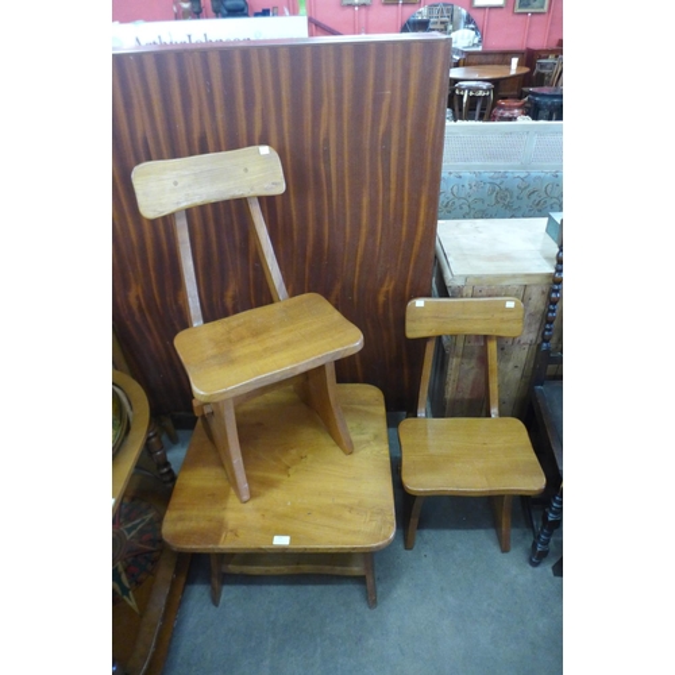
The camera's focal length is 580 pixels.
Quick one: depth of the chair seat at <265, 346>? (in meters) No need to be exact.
1.2
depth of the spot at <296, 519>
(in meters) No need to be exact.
1.3
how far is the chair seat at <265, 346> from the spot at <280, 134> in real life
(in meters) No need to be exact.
0.5
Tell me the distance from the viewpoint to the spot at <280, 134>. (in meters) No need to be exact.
1.4
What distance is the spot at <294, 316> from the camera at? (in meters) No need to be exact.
1.3
